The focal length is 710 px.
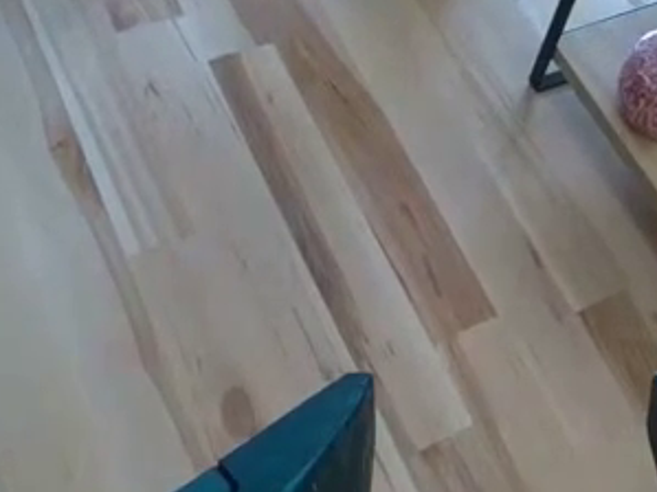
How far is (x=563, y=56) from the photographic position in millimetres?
444

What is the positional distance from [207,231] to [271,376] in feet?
0.312

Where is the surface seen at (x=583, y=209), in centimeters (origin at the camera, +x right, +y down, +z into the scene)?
(16.6, -2.4, 44.5)

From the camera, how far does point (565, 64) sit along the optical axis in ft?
1.461

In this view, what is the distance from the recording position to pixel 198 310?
0.409 m

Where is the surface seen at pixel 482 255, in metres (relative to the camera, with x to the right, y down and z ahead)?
(0.095, 0.006, 0.429)

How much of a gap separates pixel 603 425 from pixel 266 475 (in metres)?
0.360

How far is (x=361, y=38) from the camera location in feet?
1.641

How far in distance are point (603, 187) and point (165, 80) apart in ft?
0.952

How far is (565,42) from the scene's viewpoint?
0.448 m

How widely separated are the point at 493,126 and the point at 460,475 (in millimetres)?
231

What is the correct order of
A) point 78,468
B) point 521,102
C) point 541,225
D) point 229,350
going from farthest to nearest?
point 521,102, point 541,225, point 229,350, point 78,468

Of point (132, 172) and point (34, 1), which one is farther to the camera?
point (34, 1)

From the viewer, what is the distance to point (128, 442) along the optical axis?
0.377 metres

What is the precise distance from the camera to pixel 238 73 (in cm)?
48.2

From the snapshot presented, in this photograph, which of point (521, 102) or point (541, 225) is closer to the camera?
point (541, 225)

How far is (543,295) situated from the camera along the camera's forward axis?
0.418m

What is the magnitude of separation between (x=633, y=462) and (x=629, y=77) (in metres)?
0.228

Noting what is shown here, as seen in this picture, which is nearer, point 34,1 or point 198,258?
point 198,258

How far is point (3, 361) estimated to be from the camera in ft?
1.294

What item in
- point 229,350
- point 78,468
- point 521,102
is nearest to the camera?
point 78,468

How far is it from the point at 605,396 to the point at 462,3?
301 mm

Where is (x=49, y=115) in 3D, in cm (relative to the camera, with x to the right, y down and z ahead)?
(-16.3, -7.7, 46.3)
